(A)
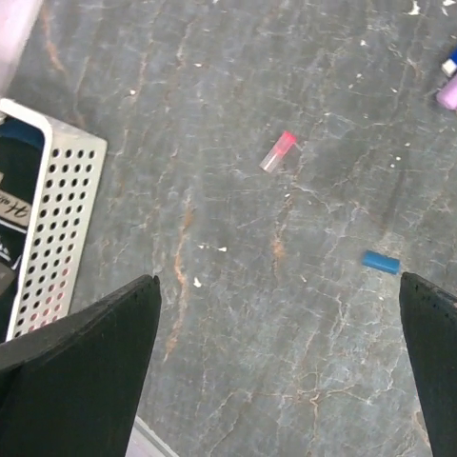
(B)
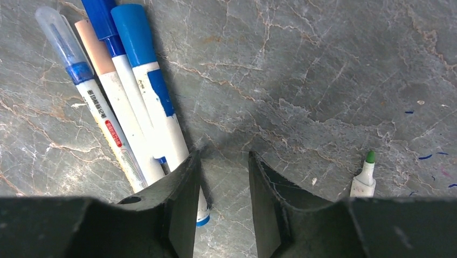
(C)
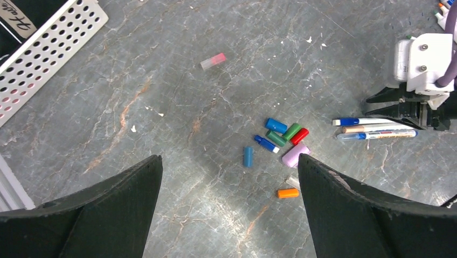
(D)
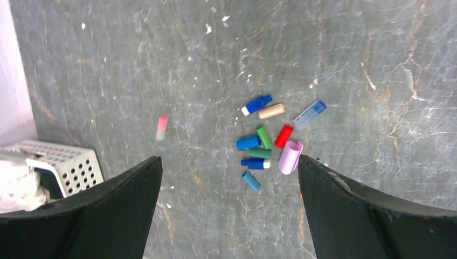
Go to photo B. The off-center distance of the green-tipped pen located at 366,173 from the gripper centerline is 85 millimeters right.
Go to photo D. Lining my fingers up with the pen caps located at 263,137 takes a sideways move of 44 millimeters right.
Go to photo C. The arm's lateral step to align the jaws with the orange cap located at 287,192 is 89 millimeters right.
